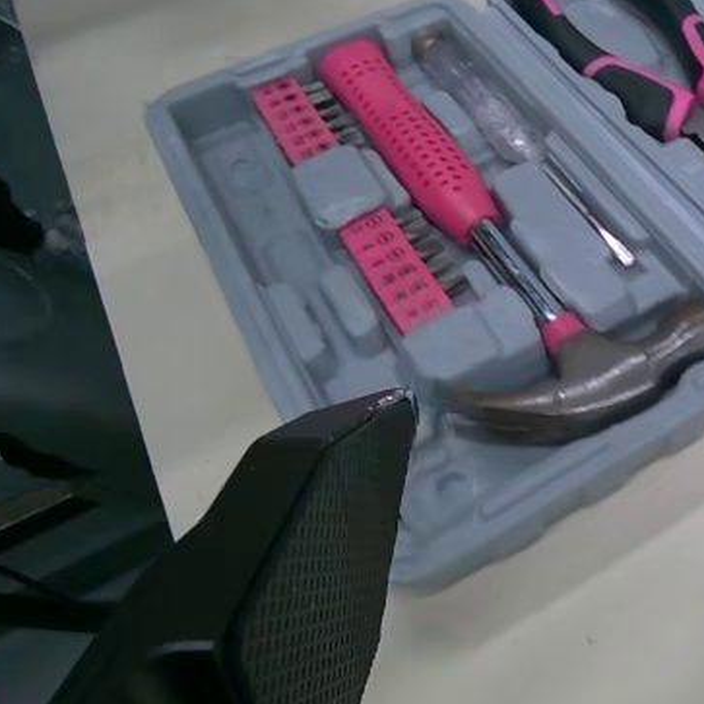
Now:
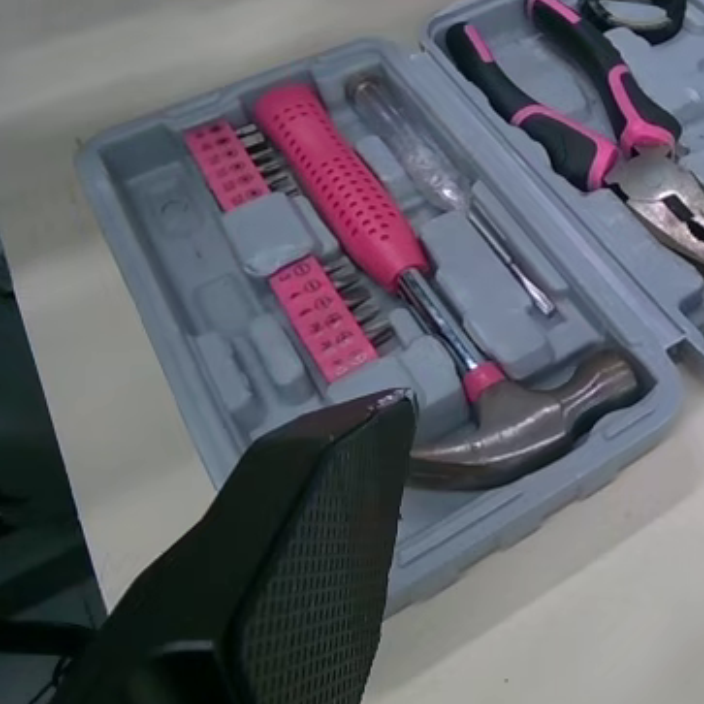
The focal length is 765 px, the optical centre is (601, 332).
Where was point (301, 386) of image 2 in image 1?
[375, 338]
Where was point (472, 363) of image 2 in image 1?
[550, 314]
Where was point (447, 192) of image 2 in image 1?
[519, 144]
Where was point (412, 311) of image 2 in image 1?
[486, 263]
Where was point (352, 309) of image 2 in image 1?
[425, 260]
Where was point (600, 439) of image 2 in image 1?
[690, 388]
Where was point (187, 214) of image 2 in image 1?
[256, 171]
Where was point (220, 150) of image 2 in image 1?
[287, 106]
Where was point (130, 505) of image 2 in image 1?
[204, 459]
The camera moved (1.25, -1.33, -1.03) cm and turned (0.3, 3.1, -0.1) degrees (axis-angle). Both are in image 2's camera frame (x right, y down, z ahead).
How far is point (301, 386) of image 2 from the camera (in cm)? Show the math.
In image 1: (375, 338)
Lens distortion: small
Corrected for the turn = (375, 338) rotated by (-0.3, -3.1, 0.1) degrees = (329, 342)
Disparity in y = 342 - 386 = -44 px
Pixels from centre = 342 - 332 = 10 px
Depth = (focal length * move down - pixels from centre * move ahead) / disparity = (765 * (-1.33) - 10 * (-1.03)) / (-44) = (-1017.45 - (-10.3)) / (-44) = -1007.15 / (-44) = 22.9 cm
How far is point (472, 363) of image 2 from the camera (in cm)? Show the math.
In image 1: (550, 314)
Lens distortion: small
Corrected for the turn = (550, 314) rotated by (-0.3, -3.1, 0.1) degrees = (508, 318)
Disparity in y = 318 - 363 = -45 px
Pixels from centre = 318 - 332 = -14 px
Depth = (focal length * move down - pixels from centre * move ahead) / disparity = (765 * (-1.33) - (-14) * (-1.03)) / (-45) = (-1017.45 - 14.42) / (-45) = -1031.87 / (-45) = 22.9 cm
